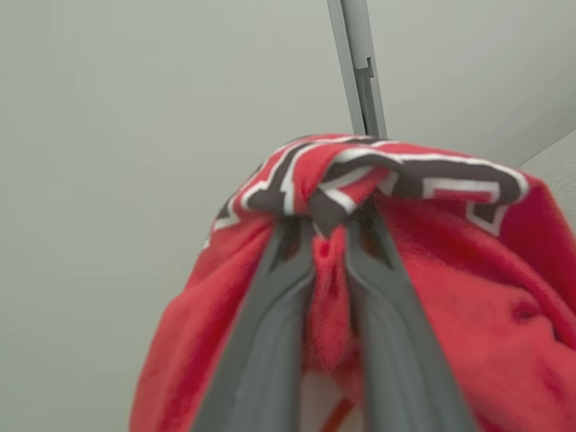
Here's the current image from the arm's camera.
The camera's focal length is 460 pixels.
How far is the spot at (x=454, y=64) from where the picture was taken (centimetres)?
81.9 cm
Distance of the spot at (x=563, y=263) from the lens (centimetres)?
10.3 cm
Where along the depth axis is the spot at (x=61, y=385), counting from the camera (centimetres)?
60.2 cm
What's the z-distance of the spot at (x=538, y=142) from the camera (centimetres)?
105.4 cm
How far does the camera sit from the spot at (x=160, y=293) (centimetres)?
63.5 cm
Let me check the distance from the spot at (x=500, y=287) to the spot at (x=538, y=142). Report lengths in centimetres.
114.1 cm
